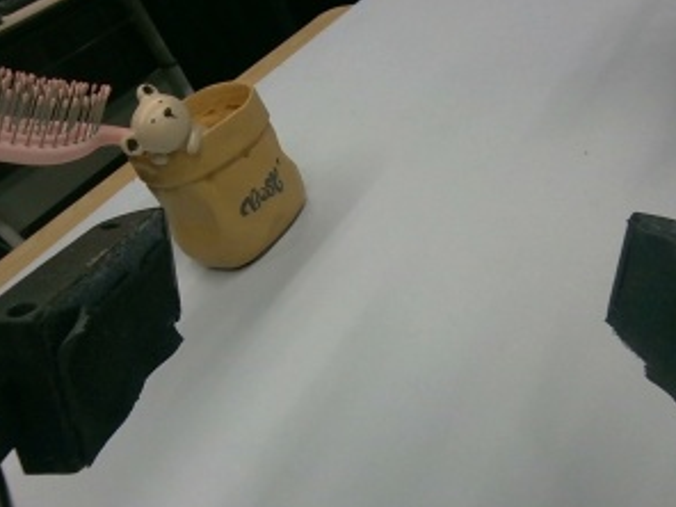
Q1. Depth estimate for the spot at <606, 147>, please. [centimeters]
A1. 25.3 centimeters

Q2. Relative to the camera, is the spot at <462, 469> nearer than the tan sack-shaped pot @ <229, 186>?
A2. yes

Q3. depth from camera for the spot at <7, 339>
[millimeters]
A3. 65 millimeters

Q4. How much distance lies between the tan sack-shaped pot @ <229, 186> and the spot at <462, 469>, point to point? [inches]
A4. 6.8 inches

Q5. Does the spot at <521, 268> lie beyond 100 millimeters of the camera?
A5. yes

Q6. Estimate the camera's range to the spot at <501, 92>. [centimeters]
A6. 33.0 centimeters

